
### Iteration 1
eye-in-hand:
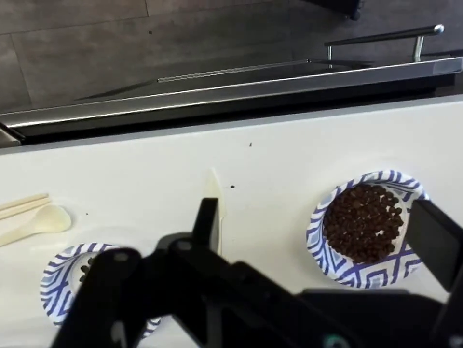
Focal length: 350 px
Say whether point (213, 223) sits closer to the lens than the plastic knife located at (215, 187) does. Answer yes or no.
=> Yes.
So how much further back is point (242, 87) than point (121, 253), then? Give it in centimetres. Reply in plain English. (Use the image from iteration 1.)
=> Relative to the camera, point (242, 87) is deeper than point (121, 253) by 32.9 cm.

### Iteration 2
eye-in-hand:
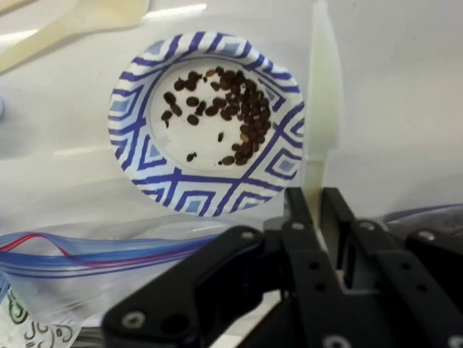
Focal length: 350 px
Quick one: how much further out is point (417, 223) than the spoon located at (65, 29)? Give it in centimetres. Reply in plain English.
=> The depth of point (417, 223) exceeds that of the spoon located at (65, 29) by 9.4 cm.

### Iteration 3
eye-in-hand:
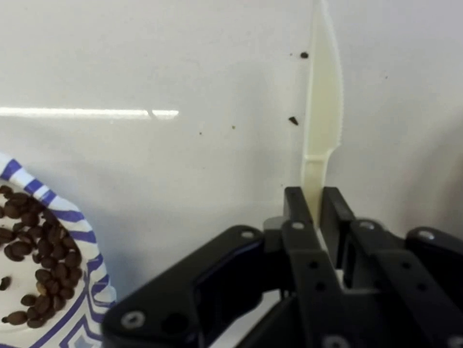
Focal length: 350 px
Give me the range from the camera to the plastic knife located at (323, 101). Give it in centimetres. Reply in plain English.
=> Seen from the camera, the plastic knife located at (323, 101) lies at a depth of 15.4 cm.
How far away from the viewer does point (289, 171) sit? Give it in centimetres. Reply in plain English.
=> The image puts point (289, 171) at a depth of 20.2 cm.
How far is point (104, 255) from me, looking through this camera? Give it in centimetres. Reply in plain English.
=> Measured from the camera, point (104, 255) is 21.1 cm away.
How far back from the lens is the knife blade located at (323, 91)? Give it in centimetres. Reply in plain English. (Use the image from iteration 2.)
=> The knife blade located at (323, 91) has a depth from the camera of 14.6 cm.
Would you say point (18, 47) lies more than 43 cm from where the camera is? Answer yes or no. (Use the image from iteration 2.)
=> No.
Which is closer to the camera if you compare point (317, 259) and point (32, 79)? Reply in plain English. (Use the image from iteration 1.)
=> Of point (317, 259) and point (32, 79), the lower depth value goes to point (317, 259).
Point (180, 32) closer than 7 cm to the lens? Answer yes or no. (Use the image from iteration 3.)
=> No.
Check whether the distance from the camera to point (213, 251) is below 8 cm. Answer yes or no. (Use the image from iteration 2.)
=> No.
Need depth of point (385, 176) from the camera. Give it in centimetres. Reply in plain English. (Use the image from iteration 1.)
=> The depth of point (385, 176) is 37.6 cm.
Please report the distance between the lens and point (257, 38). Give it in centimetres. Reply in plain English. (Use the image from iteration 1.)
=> Point (257, 38) is at a depth of 119.7 cm.
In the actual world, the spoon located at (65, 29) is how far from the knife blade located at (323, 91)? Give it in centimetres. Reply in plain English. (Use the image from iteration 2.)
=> The knife blade located at (323, 91) lies at a distance from the spoon located at (65, 29) of about 20.4 cm.
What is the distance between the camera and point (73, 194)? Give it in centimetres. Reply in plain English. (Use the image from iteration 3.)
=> The image puts point (73, 194) at a depth of 19.9 cm.
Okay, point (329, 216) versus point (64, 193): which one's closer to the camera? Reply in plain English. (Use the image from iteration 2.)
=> Depth-wise, of point (329, 216) and point (64, 193), the nearer is point (329, 216).
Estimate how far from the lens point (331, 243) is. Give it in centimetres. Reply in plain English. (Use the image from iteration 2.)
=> Along the camera's viewing axis, point (331, 243) is 14.4 cm out.
